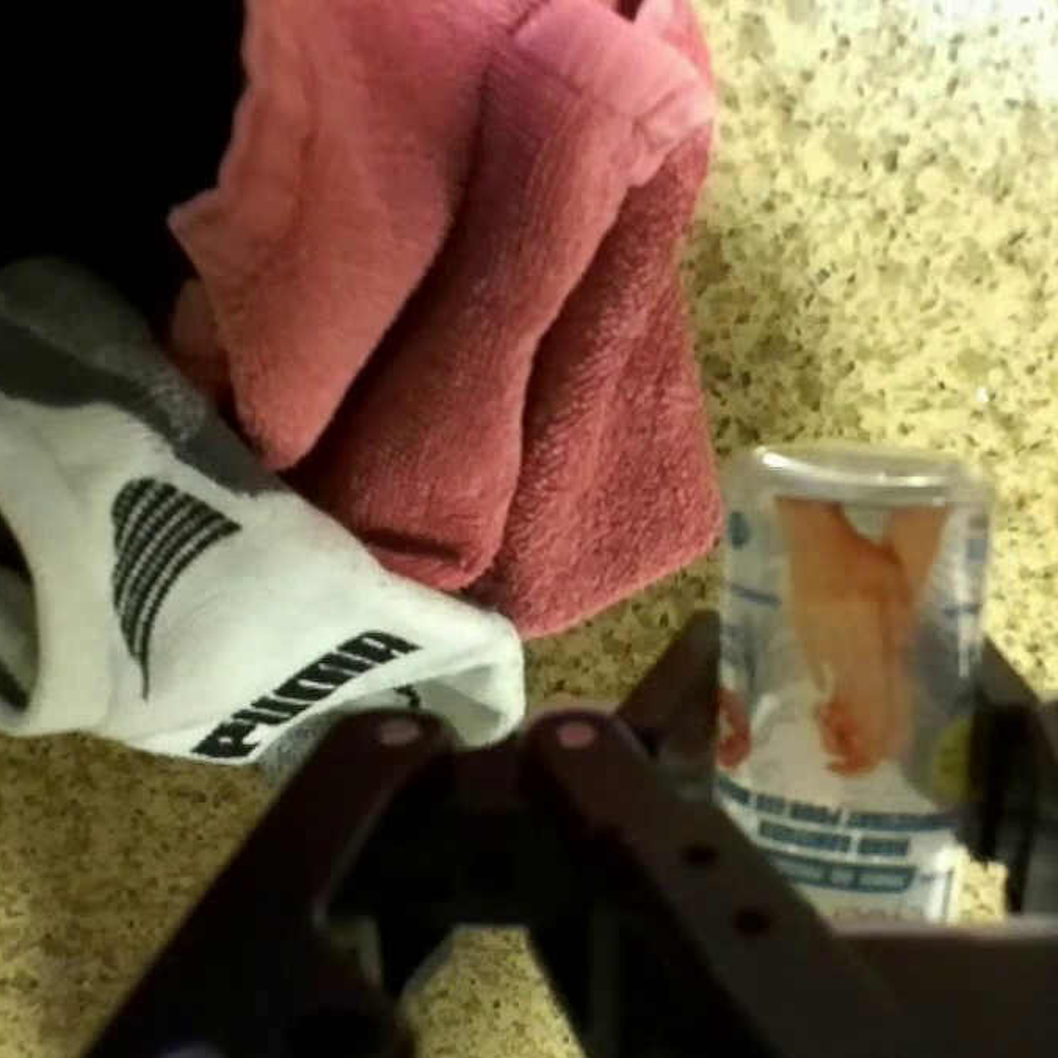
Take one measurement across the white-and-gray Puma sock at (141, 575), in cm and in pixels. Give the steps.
Actual size ~ 6.1 cm
Endpoints: (8, 734), (246, 450)
Apparent size = sqrt((246 - 8)**2 + (734 - 450)**2) = 371 px
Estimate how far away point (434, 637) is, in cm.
24.8
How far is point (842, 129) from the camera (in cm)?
24.9
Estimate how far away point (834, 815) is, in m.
0.136
